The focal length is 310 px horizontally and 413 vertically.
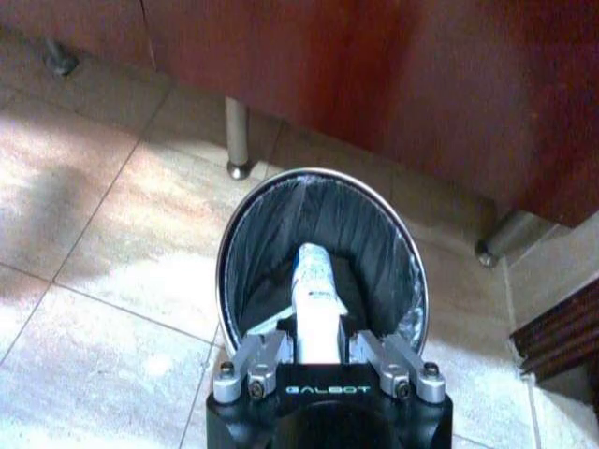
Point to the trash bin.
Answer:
(254, 233)

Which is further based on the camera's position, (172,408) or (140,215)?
(140,215)

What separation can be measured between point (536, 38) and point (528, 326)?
0.401m

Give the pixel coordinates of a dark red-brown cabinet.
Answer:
(393,83)

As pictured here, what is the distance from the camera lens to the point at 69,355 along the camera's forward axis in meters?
0.481

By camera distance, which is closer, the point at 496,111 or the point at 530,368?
the point at 496,111

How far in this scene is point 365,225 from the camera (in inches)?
15.92

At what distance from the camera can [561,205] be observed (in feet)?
1.568

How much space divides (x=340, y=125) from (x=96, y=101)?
60.5 centimetres

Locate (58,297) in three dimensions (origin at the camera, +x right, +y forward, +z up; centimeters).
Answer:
(-41.3, 51.6, -8.7)

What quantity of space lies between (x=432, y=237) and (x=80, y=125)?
815 mm

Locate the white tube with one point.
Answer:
[314,285]

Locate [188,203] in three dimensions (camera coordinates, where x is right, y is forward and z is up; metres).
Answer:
(-0.235, 0.635, 0.041)

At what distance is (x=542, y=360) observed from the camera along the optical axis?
53.2cm

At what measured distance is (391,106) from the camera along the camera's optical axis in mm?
433

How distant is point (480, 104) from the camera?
1.326ft

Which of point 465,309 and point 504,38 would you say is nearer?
point 504,38

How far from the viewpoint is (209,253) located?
595mm

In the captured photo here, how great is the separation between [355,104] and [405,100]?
70 mm

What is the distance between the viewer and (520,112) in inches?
15.77
